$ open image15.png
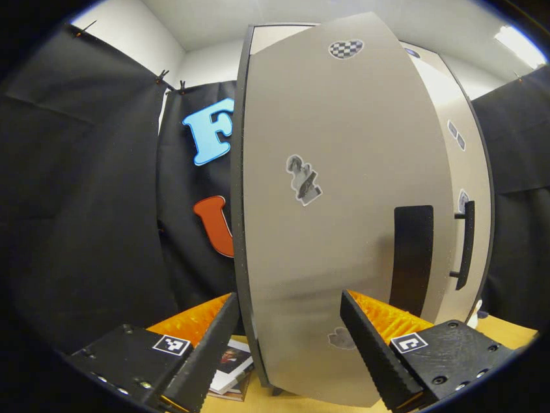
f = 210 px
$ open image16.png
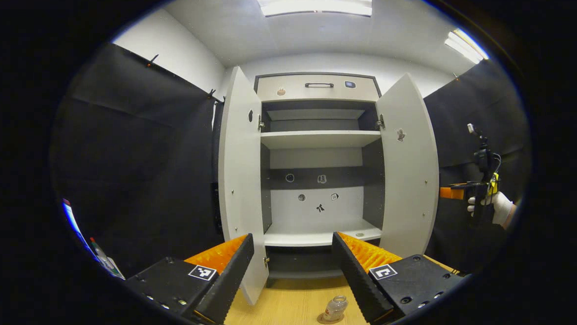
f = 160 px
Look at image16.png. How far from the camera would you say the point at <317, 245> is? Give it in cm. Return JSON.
{"result_cm": 48.1}
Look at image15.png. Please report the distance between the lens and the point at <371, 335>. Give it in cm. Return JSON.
{"result_cm": 8.0}
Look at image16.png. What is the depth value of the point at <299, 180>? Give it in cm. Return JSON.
{"result_cm": 75.3}
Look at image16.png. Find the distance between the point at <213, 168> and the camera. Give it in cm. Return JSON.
{"result_cm": 110.4}
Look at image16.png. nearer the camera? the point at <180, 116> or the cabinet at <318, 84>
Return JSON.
{"result": "cabinet at <318, 84>"}
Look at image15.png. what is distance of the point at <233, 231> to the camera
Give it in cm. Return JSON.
{"result_cm": 29.6}
